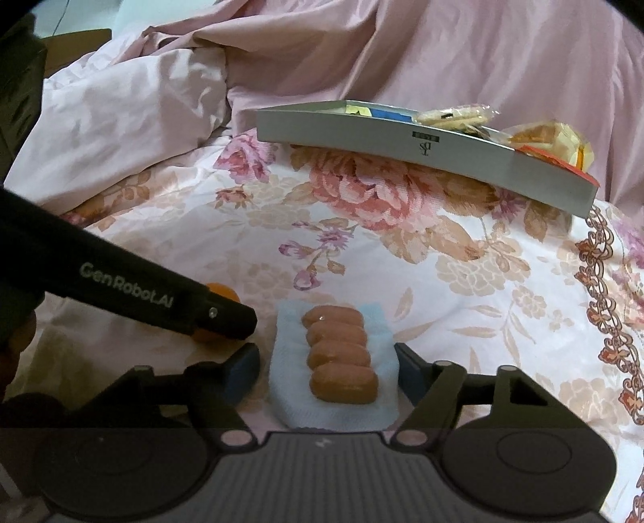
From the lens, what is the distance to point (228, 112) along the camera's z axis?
43.4cm

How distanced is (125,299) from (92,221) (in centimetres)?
28.2

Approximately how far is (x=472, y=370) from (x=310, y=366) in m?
0.093

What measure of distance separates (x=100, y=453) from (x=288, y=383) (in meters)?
0.088

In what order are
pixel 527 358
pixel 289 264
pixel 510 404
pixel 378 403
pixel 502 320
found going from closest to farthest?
pixel 510 404
pixel 378 403
pixel 527 358
pixel 502 320
pixel 289 264

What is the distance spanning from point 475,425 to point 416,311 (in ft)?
0.439

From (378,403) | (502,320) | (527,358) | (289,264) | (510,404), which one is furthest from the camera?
(289,264)

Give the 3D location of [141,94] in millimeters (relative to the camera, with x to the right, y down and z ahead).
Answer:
(-223, -225, 259)

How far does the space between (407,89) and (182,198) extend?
17.98 inches

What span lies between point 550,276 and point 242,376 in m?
0.271

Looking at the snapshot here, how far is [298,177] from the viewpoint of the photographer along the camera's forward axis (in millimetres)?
325

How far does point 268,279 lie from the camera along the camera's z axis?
0.207 m

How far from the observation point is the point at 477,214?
0.852 ft

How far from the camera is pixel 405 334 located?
173mm

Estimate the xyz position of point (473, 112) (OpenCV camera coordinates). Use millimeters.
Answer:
(137, -154, 218)

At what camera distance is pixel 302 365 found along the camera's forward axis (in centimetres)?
13.0

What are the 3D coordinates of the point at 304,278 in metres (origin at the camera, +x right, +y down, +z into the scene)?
(-0.015, 0.000, 0.213)

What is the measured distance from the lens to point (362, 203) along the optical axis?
29.1 centimetres

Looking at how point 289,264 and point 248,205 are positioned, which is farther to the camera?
point 248,205

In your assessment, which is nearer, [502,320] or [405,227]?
[502,320]

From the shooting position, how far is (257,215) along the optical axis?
0.285 metres

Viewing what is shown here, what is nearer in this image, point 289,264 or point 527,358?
point 527,358

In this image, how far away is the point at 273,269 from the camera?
216 millimetres
